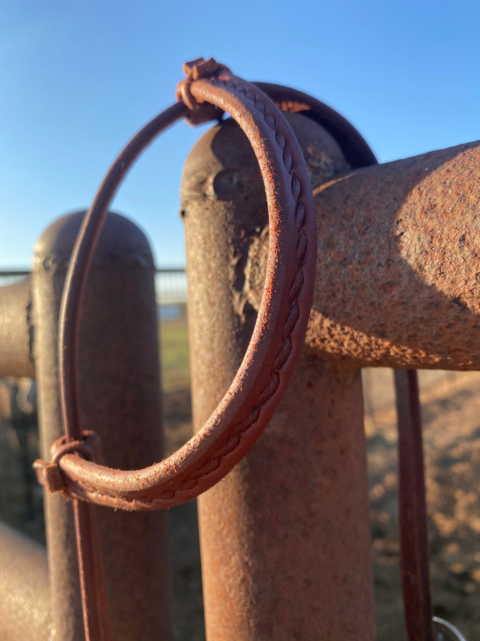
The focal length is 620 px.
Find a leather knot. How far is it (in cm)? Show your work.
Position in the image: (59, 451)
Edges: (38, 482), (97, 434)
Apparent size = √((97 − 38)² + (482 − 434)²) = 76 px
True size ≈ 3.2 cm
Distance = focal length × true size / apparent size = 620 × 3.2 / 76 = 26.1 cm
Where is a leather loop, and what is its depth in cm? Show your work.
Position in the image: (270, 320)
Edges: (151, 506), (270, 102)
Apparent size = √((270 − 151)² + (506 − 102)²) = 421 px
True size ≈ 13.9 cm
Distance = focal length × true size / apparent size = 620 × 13.9 / 421 = 20.5 cm
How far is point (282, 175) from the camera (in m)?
0.205
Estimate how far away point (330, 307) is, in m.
0.235
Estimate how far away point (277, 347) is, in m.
0.197
